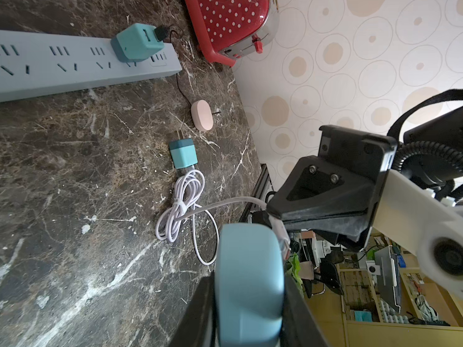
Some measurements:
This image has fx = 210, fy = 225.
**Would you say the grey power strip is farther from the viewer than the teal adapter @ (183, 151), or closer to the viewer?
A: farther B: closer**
B

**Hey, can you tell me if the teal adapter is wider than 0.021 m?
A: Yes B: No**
A

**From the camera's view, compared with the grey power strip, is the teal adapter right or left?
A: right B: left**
A

